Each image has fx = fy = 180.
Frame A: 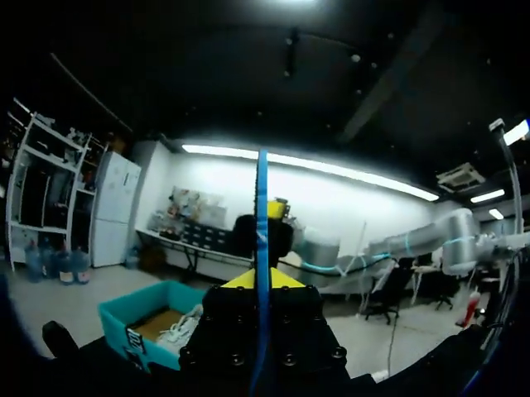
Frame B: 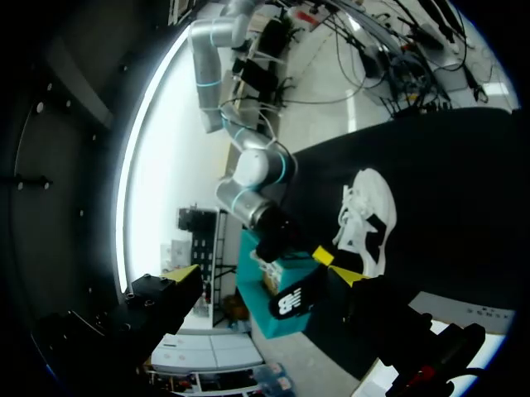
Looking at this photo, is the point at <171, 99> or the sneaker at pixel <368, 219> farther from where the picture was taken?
the point at <171, 99>

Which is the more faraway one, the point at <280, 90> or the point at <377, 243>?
the point at <280, 90>

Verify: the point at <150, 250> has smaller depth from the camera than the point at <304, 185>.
nope

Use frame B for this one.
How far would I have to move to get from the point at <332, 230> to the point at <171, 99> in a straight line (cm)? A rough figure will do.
366 centimeters

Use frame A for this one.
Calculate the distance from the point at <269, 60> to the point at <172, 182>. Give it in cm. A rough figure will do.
305 centimeters

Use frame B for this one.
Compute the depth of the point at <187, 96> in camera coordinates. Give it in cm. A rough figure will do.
277 centimeters

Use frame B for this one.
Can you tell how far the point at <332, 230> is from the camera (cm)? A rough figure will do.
50 centimeters

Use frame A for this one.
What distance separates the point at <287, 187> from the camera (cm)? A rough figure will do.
322 centimeters

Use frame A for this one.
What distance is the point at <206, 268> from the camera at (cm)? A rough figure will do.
309 centimeters

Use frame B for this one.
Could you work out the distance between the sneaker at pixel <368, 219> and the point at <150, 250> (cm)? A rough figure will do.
348 centimeters

